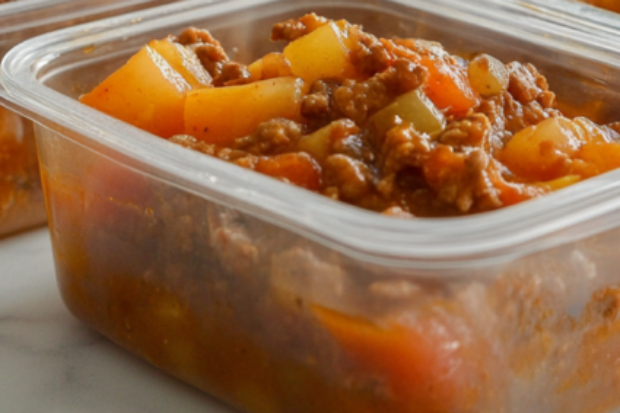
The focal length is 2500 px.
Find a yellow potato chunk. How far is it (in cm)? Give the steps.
Position in the image: (239, 108)
Edge pixels: (184, 123), (302, 92)
Size in the image = √((302 − 184)² + (123 − 92)²) = 122 px
Physical size ≈ 2.7 cm
Distance from the camera = focal length × physical size ÷ size in the image = 2500 × 2.7 ÷ 122 = 55.3 cm
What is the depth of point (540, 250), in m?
0.502
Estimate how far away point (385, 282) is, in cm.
49.8
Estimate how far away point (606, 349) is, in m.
0.525
